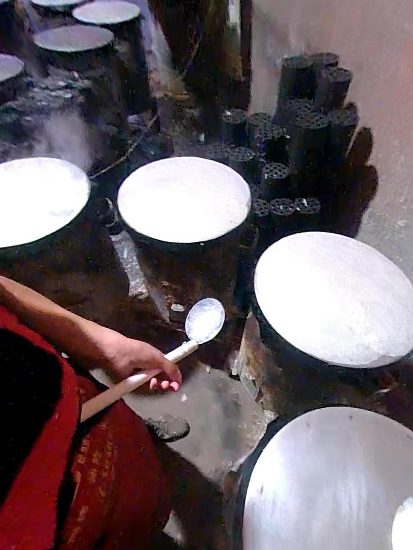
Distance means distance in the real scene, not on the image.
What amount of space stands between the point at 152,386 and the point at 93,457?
11.9 centimetres

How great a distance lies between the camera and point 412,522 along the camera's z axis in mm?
383

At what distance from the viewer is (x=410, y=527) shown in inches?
14.94

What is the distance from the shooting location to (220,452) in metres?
1.08

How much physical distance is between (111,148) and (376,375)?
4.361 feet

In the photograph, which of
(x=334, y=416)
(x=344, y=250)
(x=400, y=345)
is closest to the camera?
(x=334, y=416)

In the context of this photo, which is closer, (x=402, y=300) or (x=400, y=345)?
(x=400, y=345)

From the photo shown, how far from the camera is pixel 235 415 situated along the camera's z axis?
1183 mm

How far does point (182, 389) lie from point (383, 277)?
3.130 feet

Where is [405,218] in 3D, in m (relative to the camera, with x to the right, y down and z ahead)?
(0.726, -0.201, 1.021)

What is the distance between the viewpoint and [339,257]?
70.1 cm

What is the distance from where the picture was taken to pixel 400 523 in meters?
0.38

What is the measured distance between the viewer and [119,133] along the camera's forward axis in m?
0.82

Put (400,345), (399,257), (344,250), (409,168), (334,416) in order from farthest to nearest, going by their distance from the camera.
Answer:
(399,257), (409,168), (344,250), (400,345), (334,416)

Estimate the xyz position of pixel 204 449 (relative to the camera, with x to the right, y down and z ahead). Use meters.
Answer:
(-0.008, 0.713, 1.096)

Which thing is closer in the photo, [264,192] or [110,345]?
[110,345]

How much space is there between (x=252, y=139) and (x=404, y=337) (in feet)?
1.87

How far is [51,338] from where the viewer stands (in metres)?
0.39

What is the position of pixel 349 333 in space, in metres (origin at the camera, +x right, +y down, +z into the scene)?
(0.302, 0.126, 0.575)

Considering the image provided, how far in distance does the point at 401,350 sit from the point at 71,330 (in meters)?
0.61

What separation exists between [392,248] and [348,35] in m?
0.85

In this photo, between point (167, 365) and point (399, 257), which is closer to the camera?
point (167, 365)

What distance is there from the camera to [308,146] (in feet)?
2.57
